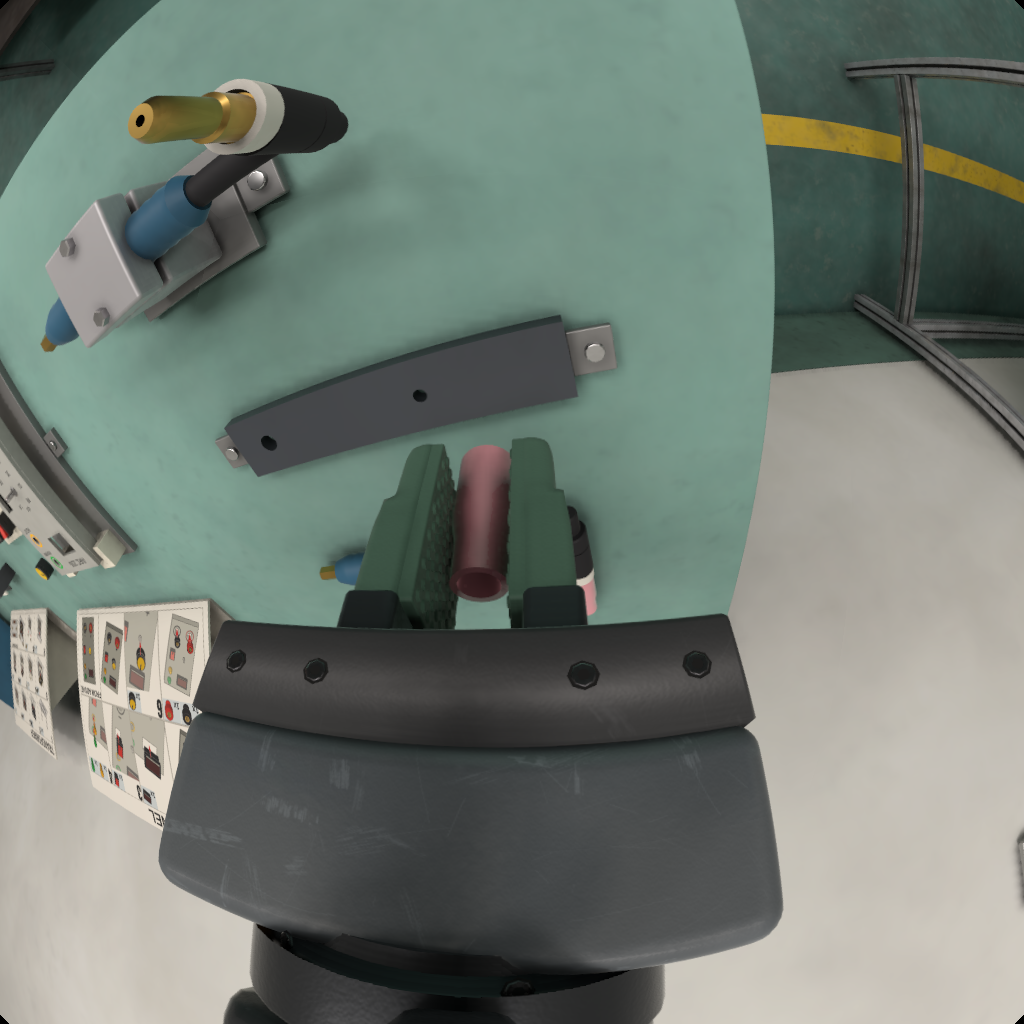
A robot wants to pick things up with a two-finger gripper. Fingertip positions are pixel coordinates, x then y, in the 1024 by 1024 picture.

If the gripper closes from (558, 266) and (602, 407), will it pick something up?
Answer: No

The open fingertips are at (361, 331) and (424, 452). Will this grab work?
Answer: Yes

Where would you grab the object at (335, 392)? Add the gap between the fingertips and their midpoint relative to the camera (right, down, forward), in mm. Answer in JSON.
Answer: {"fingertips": [[354, 348], [402, 446]], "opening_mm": 63, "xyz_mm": [-69, -58, 214]}

